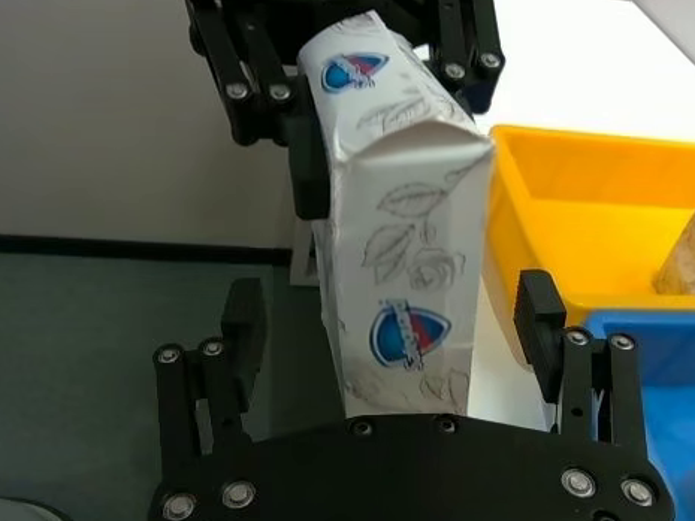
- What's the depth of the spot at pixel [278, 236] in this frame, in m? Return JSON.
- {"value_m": 1.290}
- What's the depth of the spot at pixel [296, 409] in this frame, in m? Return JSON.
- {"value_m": 1.114}
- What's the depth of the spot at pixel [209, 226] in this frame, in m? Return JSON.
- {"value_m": 1.255}
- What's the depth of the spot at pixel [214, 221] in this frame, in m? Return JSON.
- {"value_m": 1.244}
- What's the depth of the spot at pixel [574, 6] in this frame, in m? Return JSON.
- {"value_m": 0.852}
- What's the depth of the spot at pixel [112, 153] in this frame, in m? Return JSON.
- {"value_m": 1.093}
